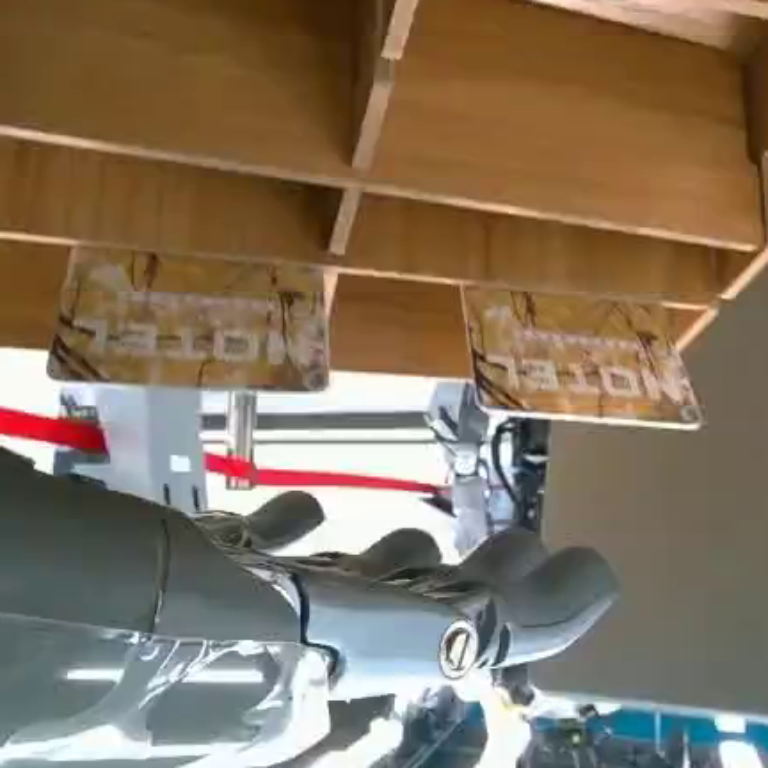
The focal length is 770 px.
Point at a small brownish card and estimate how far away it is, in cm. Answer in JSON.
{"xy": [573, 356], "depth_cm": 18.8}
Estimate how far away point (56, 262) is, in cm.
21.7
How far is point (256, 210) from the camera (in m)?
0.190
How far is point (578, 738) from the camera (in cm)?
209.0
